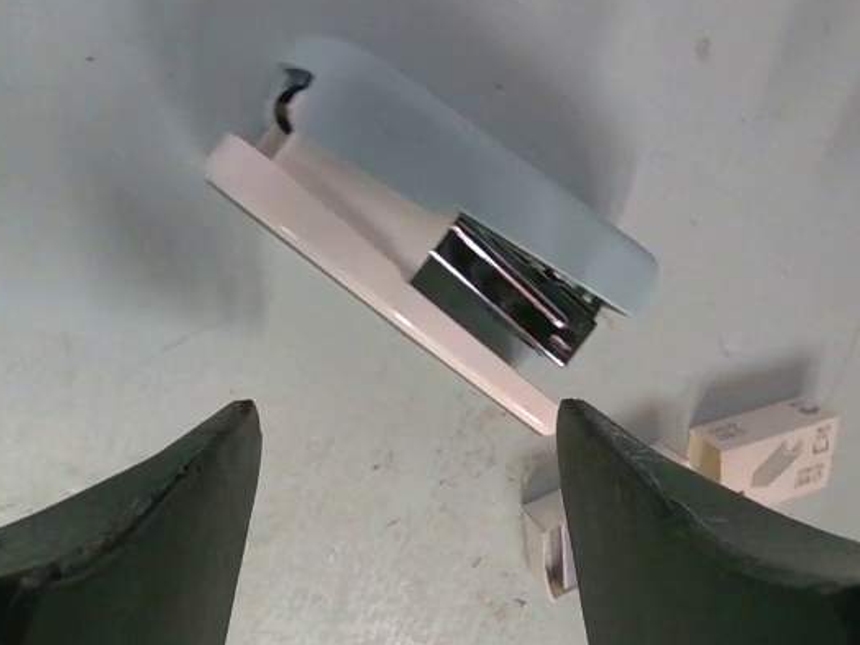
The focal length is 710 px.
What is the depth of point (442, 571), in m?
0.213
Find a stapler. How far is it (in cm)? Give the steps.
Location: (430, 220)
Endpoints: (371, 307), (494, 141)
Size in pixels = √((494 - 371)² + (307 - 141)²) = 207 px
True size ≈ 4.3 cm
Depth = focal length · true size / size in pixels = 710 · 4.3 / 207 = 14.7 cm
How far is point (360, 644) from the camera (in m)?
0.209
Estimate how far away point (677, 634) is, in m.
0.083
